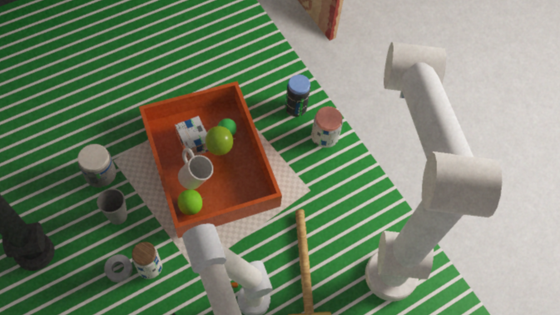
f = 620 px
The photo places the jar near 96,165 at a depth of 1.7 m.
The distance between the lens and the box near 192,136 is 1.8 m.
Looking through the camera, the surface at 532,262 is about 2.5 m away.
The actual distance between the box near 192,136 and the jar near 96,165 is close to 0.3 m.
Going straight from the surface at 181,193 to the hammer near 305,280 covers 0.4 m.
